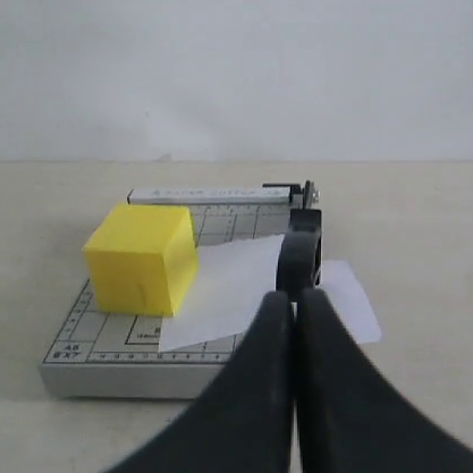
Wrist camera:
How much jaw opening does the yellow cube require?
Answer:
Just about 88 millimeters.
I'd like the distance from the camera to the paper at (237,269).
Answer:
Approximately 471 millimeters.
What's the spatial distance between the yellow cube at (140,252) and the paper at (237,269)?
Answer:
Approximately 99 millimeters.
